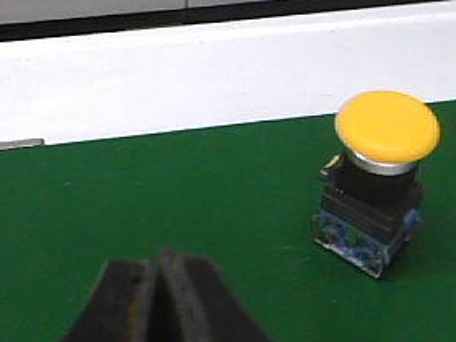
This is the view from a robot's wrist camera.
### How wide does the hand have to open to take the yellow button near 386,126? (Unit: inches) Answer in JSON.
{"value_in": 1.5}

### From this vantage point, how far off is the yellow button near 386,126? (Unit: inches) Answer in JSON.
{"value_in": 12.1}

